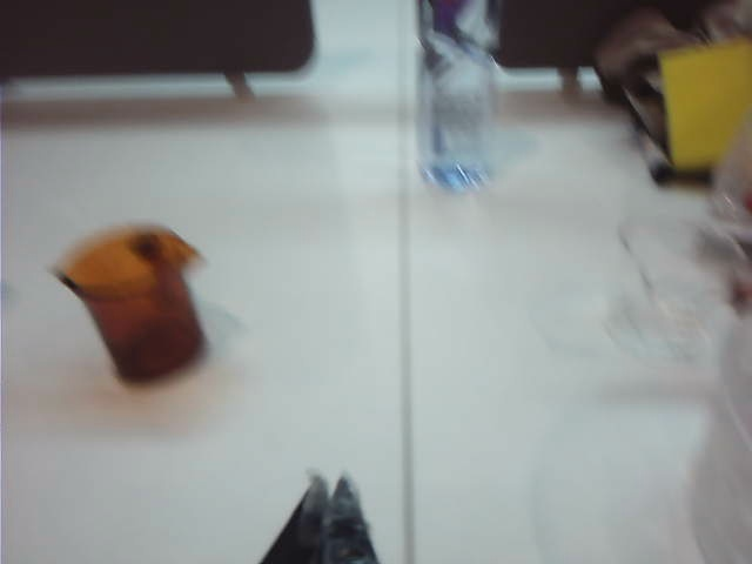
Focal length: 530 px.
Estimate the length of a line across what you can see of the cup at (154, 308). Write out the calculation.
Real size ~ 8.6 cm
Opposite edges: (106, 231), (190, 365)
Size in pixels = sqrt((190 - 106)**2 + (365 - 231)**2) = 158 px
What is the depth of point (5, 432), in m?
0.27
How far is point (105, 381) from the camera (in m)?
0.29
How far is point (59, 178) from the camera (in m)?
0.49
